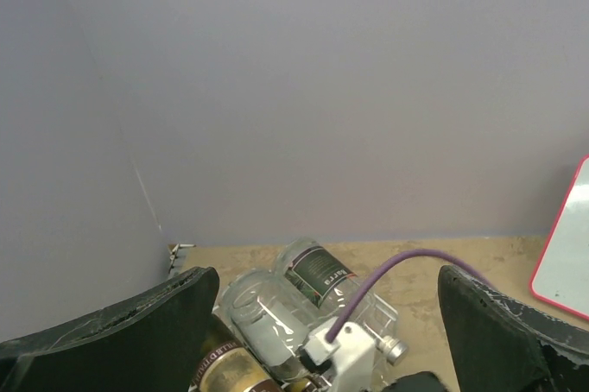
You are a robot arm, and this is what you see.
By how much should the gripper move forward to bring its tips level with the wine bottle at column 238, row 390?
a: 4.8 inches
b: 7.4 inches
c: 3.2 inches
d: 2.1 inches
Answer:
d: 2.1 inches
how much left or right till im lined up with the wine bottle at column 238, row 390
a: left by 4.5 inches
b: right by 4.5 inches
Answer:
a: left by 4.5 inches
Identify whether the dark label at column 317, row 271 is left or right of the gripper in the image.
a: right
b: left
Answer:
b: left
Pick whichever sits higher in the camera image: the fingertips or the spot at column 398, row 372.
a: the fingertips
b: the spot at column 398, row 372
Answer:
a: the fingertips
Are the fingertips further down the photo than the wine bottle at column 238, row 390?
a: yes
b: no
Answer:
b: no
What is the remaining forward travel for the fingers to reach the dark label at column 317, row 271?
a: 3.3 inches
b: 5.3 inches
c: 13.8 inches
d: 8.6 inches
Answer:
d: 8.6 inches
